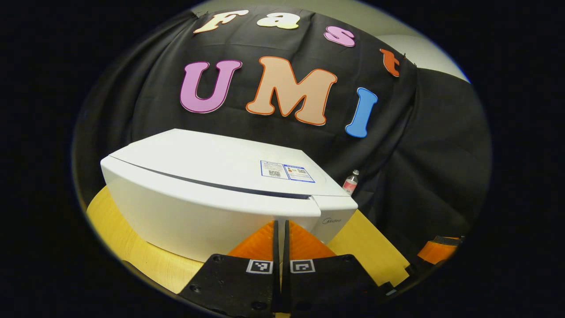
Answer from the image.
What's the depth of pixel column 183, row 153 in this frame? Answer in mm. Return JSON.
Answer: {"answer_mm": 188}
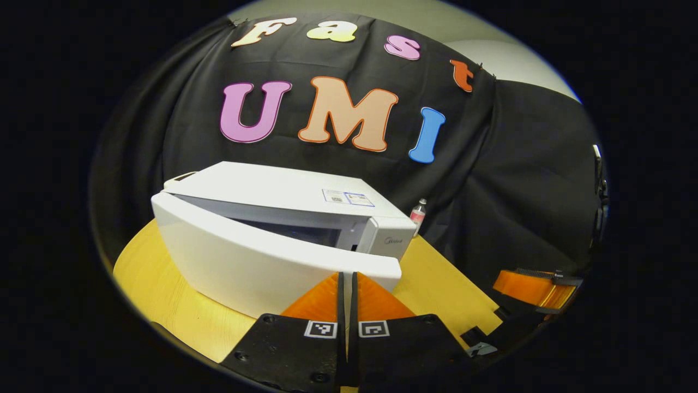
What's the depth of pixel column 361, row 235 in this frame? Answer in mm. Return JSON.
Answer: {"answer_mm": 267}
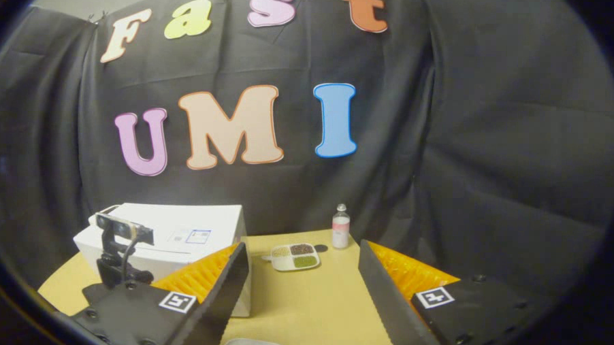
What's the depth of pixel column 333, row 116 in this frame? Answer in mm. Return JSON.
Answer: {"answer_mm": 727}
